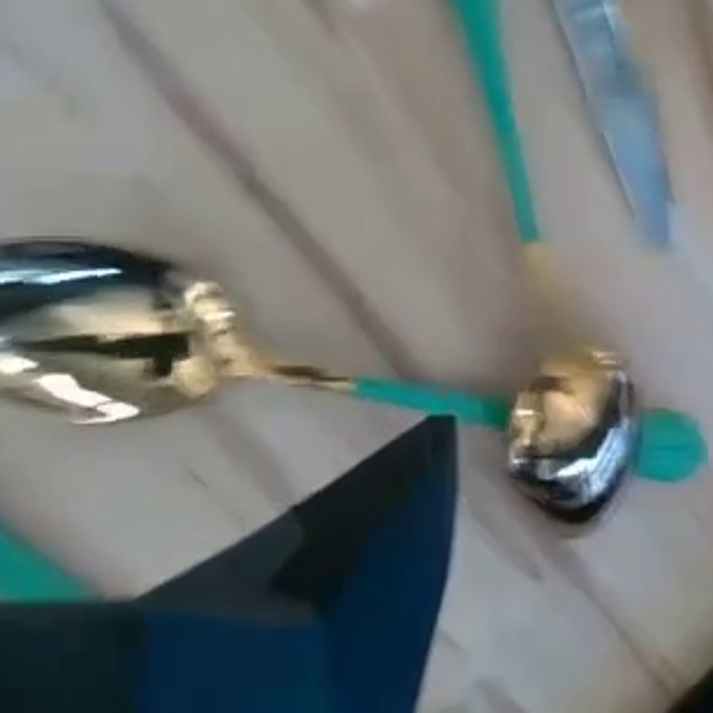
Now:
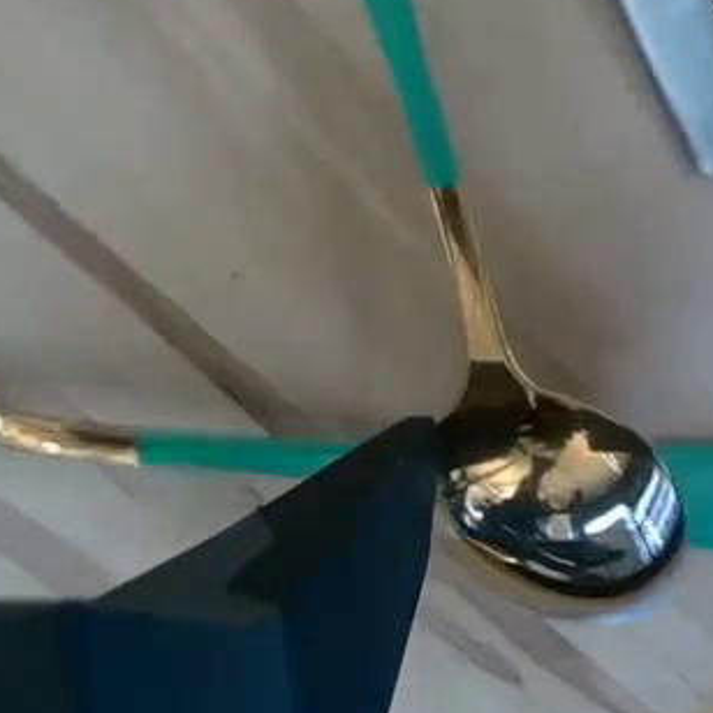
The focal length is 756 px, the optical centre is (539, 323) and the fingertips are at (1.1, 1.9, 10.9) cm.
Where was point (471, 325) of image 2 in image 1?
[538, 328]
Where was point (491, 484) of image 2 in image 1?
[522, 436]
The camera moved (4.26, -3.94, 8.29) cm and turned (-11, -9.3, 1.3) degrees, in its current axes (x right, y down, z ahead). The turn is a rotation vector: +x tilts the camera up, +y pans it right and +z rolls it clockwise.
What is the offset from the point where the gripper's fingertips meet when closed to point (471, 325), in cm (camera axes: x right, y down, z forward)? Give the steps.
Match in image 1: (538, 328)
Lens distortion: small
Without the rotation = (538, 328) rotated by (11, 9.3, -1.3) degrees = (662, 179)
Disparity in x = 662 - 471 = 191 px
Pixels from centre = 662 - 539 = 123 px
Depth = (focal length × move right - pixels from centre × move ahead) / disparity = (756 × 4.26 - 123 × 8.29) / 191 = (3220.56 - 1019.67) / 191 = 2200.89 / 191 = 11.5 cm
Right of the camera = (x - centre x) × depth / focal length = (471 - 539) × 11.5 / 756 = -1.0 cm
Down from the camera = (y - centre y) × depth / focal length = (325 - 323) × 11.5 / 756 = 0.0 cm
From the fingertips = (right, down, depth) - fingertips = (-1.0, 0.0, 11.5) - (1.1, 1.9, 10.9) = (-2.1, -1.9, 0.6) cm
Would the fingertips close on that exact spot? maybe
